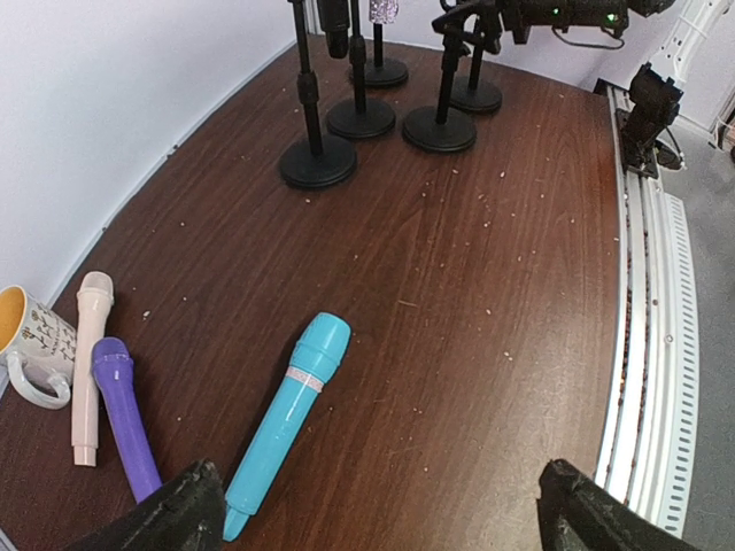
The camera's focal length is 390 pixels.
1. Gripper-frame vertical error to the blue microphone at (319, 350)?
Move the gripper 10.7 cm down.
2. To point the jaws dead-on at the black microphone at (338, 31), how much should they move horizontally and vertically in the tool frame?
Shift 4.5 cm left and 18.7 cm up.
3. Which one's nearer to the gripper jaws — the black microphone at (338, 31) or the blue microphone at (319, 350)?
Closest is the blue microphone.
